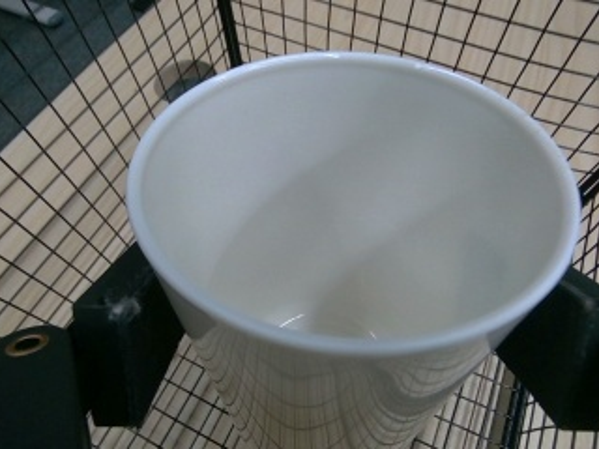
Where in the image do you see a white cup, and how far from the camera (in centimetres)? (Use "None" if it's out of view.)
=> (347, 232), 11 cm
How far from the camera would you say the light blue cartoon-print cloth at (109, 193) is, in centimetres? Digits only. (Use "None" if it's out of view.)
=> None
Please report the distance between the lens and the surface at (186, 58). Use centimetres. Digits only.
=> 33
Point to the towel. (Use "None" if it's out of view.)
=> None
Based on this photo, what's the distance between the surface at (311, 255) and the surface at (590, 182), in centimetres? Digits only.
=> 15
